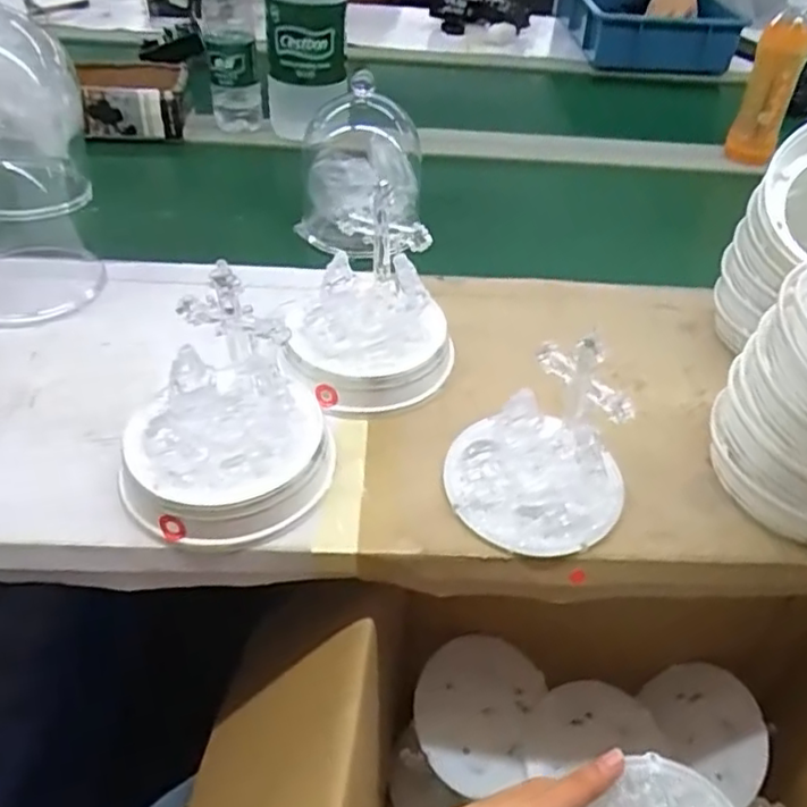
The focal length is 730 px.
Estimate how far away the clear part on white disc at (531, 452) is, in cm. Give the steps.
Edge pixels: (547, 343), (546, 557)
Actual size ≈ 14.9 cm
Size in the image = sqrt((547 - 546)^2 + (557 - 343)^2) = 214 px
Depth = focal length * actual size / size in the image = 730 * 14.9 / 214 = 50.8 cm
